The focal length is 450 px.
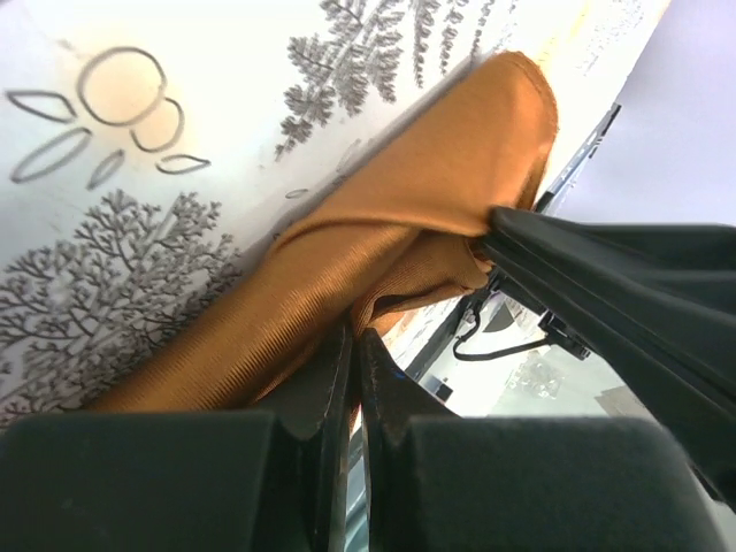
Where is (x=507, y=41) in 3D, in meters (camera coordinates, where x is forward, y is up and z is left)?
(0.153, 0.082, -0.051)

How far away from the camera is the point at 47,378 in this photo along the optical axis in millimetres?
72

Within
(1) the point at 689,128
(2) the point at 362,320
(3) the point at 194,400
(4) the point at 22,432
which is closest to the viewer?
(4) the point at 22,432

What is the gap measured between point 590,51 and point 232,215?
0.912ft

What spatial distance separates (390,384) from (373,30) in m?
0.072

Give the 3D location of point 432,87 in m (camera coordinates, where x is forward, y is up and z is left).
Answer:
(0.127, 0.054, -0.021)

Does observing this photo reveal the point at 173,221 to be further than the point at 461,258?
No

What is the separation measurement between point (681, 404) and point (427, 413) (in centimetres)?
6.4

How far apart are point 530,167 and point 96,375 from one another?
129mm

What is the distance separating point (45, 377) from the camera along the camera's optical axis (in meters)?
0.072

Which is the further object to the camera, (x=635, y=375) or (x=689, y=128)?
(x=689, y=128)

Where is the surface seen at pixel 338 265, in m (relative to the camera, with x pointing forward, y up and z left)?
(0.105, 0.004, 0.005)

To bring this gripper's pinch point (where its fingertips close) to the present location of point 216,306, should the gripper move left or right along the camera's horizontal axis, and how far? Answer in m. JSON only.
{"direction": "left", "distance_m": 0.029}

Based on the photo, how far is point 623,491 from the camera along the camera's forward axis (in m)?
0.030

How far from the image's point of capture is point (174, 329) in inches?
3.63

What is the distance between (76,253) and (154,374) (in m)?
0.031

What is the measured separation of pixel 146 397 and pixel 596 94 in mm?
441

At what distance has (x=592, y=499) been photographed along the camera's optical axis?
30 millimetres

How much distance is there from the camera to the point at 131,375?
0.088m

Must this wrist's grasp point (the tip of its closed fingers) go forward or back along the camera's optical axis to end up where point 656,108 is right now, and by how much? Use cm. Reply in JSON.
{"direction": "forward", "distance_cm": 41.9}

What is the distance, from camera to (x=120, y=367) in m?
0.085

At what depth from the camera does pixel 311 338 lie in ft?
0.350

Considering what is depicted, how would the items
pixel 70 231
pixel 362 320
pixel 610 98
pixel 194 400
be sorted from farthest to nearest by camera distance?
pixel 610 98
pixel 362 320
pixel 194 400
pixel 70 231

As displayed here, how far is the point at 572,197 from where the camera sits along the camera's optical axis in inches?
29.20

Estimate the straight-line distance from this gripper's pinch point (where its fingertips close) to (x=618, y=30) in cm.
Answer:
30.5

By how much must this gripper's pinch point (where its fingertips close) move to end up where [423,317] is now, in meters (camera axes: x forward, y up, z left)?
(0.163, -0.008, -0.046)
